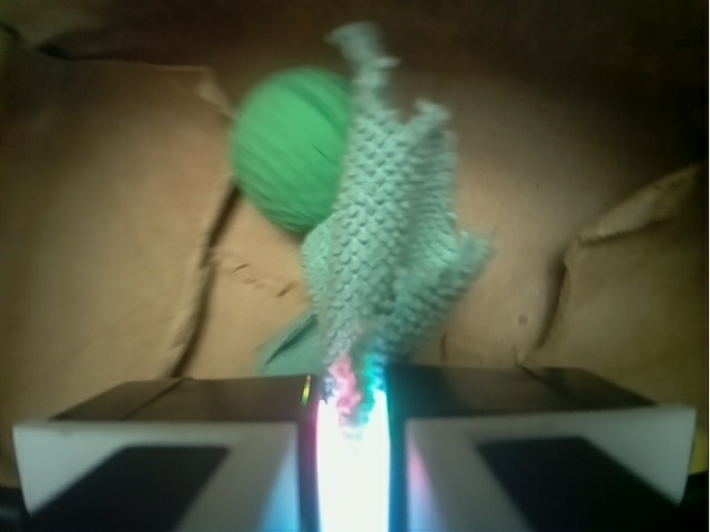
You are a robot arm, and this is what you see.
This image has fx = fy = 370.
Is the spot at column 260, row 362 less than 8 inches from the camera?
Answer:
yes
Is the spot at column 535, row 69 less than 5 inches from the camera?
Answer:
yes
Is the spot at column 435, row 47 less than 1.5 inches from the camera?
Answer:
no
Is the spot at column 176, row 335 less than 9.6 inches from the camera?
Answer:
yes
